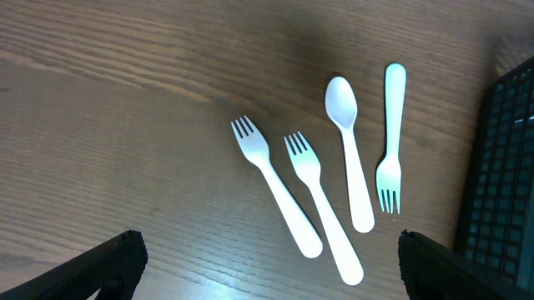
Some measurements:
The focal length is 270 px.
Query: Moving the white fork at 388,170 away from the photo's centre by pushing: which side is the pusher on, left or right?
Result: Left.
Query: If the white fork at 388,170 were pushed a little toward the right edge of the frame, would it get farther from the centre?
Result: Yes.
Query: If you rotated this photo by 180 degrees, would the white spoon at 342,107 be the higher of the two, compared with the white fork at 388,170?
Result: No.
